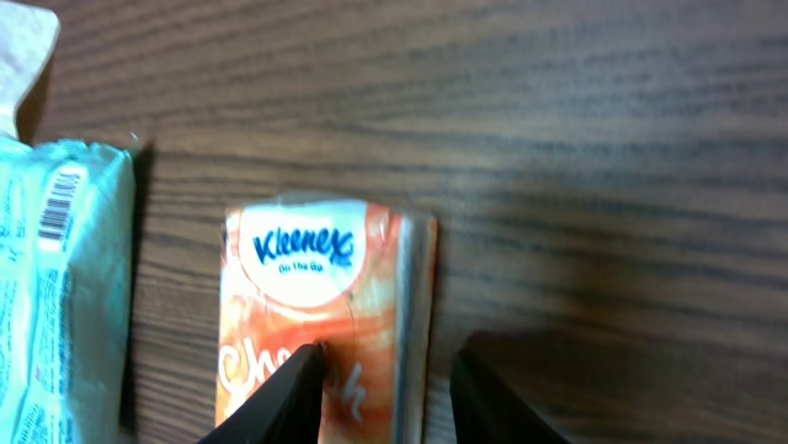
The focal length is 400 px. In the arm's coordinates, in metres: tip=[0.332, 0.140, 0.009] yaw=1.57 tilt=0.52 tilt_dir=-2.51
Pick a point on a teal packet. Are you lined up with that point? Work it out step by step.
Teal packet: pixel (67, 179)
Going straight down, the gripper lands at: (389, 367)
Error right in the image: about -0.121 m
Error up in the image: about 0.047 m
Image right, in the arm's axes = (cos(yaw), sin(yaw)) = (cos(1.57), sin(1.57)) = (0.001, 1.000)
Image up, in the arm's axes = (-sin(yaw), cos(yaw)) = (-1.000, 0.001)
Move = error right * image right + error up * image up = -0.121 * (0.001, 1.000) + 0.047 * (-1.000, 0.001) = (-0.047, -0.121) m
New position = tip + move = (0.332, 0.140) + (-0.047, -0.121) = (0.285, 0.019) m
Distance to move = sqrt((-0.047)^2 + (-0.121)^2) = 0.130 m
Lined up (within 0.02 m)? 0.130 >= 0.02, so no
